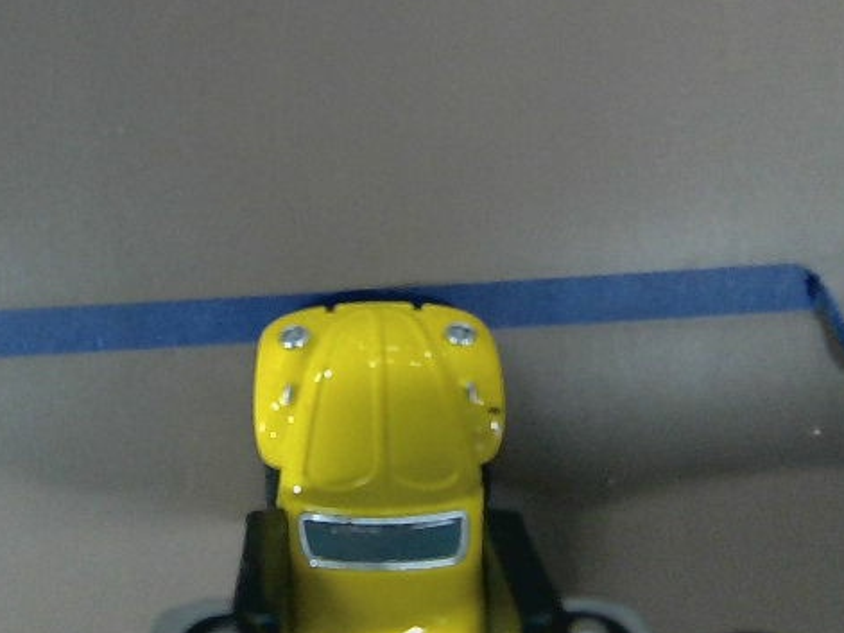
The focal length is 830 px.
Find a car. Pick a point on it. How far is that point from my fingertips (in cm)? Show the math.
Where the fingertips would meet: at (391, 554), depth ≈ 16.0 cm
Car: at (380, 395), depth ≈ 14.9 cm
Ahead = object depth - fingertip depth = 14.9 - 16.0 = -1.1 cm
Right of the fingertips ≈ -0.3 cm
Down from the fingertips ≈ -3.3 cm
Total distance = √(ahead² + right² + down²) = √((-1.1)² + (-0.3)² + (-3.3)²) = 3.5 cm
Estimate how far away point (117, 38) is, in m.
0.17
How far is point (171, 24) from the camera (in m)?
0.17
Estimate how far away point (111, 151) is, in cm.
17.5
